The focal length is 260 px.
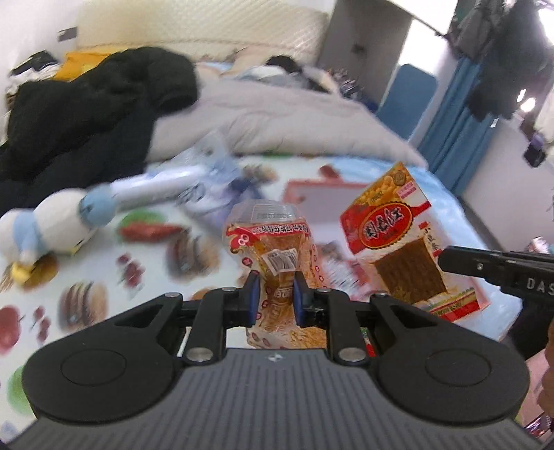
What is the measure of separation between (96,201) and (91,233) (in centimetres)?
7.6

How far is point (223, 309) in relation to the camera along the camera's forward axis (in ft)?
0.29

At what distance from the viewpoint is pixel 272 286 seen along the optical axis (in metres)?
0.13

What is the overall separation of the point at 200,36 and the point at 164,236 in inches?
62.78

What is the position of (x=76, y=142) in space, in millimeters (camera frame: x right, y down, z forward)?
(-471, -178, 457)

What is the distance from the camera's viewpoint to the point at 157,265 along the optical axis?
1.352 feet

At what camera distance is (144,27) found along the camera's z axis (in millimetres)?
1189

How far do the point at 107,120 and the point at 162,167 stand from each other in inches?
7.67

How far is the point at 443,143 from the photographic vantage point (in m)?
1.98

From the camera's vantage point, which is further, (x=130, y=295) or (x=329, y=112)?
(x=329, y=112)

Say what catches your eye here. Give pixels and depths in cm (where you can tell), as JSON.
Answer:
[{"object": "orange noodle-snack packet", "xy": [273, 249], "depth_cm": 13.9}, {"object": "black coat", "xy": [79, 114], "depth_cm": 44.1}, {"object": "plush penguin", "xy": [51, 228]}, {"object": "fruit-print sheet", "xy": [82, 304], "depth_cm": 31.8}, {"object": "white tube", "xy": [152, 186], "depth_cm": 48.0}, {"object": "red packet", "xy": [389, 225]}]

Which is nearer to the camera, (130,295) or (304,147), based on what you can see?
(130,295)

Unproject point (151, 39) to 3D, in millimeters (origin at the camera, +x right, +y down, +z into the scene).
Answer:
(-829, -1181, 1271)

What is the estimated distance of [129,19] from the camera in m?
1.10

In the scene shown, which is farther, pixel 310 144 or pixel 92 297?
pixel 310 144

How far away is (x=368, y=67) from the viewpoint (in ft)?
5.74

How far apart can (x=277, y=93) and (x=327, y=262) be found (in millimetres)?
796

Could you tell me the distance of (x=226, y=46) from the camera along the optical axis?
1491 mm
